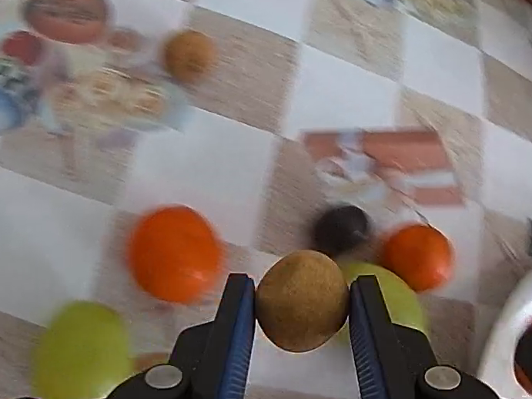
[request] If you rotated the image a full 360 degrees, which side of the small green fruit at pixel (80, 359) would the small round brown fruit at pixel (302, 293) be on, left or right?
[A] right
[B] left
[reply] [A]
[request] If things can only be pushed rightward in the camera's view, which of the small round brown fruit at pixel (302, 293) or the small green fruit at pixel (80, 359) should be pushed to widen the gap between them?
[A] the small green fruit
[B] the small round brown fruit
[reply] [B]
